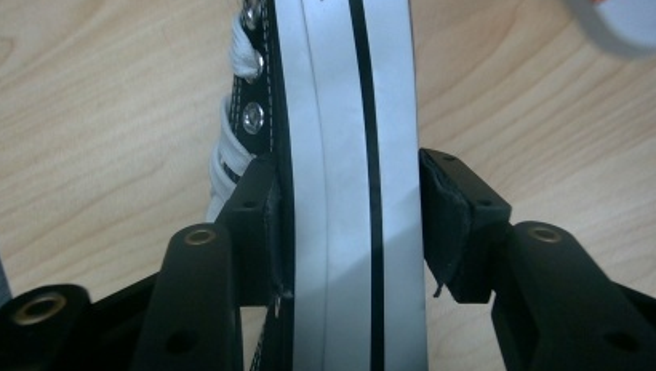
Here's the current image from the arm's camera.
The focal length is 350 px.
If you measured from the camera, would the surface at x=364, y=279 or the surface at x=599, y=173 be closer?
=> The surface at x=364, y=279, it seems.
Depth comparison between the surface at x=202, y=98 and the sneaker at pixel x=343, y=115: which is farther?
=> The surface at x=202, y=98.
I want to know how far the sneaker at pixel x=343, y=115 is from the surface at x=191, y=160. Roughly is fine.
=> Somewhere around 10 cm.
Find the distance between the surface at x=272, y=255 and the camera. Roughly is fine.
=> It's roughly 8 cm from the lens.
Find the depth of the surface at x=541, y=168. Roughly is fine.
=> Approximately 16 cm.
What's the depth of the surface at x=517, y=15 in this frame? Roughly is fine.
=> Its depth is about 17 cm.
